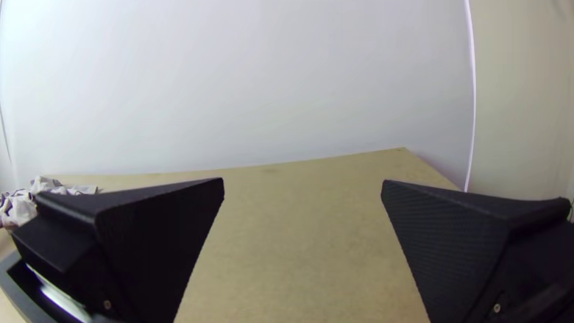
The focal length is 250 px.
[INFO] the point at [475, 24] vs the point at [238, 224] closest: the point at [238, 224]
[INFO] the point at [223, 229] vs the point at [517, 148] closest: the point at [223, 229]
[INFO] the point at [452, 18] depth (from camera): 18.2 inches
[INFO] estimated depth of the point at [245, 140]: 23.1 inches
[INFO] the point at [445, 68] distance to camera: 20.3 inches
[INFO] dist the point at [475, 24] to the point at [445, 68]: 6.5 inches
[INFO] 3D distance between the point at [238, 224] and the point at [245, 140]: 10.6 inches
